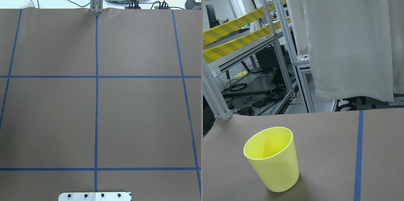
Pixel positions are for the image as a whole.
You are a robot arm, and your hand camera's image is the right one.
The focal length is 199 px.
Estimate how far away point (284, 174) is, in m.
0.310
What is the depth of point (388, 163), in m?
0.342
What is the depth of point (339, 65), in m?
1.078
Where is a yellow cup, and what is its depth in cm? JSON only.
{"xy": [272, 158], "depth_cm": 28.2}
